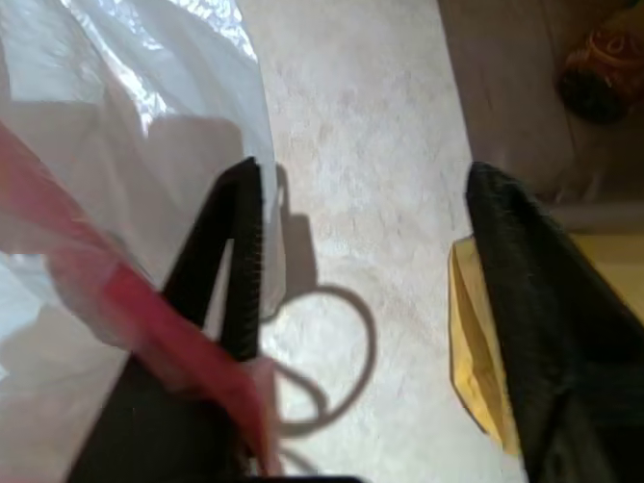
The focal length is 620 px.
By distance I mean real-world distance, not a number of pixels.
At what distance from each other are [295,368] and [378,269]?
3.56 inches

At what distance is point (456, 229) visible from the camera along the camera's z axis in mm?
460

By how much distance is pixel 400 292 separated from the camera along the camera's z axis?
1.484ft

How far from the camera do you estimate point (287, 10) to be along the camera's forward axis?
1.353 ft

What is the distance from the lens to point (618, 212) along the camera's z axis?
0.34 meters

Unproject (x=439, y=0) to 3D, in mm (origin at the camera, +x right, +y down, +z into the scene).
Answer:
(86, -176, 443)

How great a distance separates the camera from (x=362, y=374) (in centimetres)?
44.9

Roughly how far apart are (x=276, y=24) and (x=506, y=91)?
0.18 m

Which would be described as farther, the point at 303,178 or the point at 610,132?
the point at 610,132

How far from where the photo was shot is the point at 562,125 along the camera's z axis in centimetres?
47.7

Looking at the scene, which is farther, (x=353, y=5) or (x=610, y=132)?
(x=610, y=132)

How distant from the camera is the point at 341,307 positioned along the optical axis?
440 millimetres

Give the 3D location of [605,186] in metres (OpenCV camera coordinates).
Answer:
(0.222, -0.044, 0.484)

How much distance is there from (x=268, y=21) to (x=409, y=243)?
0.18 metres

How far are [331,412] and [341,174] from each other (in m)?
0.17

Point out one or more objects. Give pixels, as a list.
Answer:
- hem [125,305]

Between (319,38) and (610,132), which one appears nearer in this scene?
(319,38)

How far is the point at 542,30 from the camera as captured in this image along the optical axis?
1.532 ft
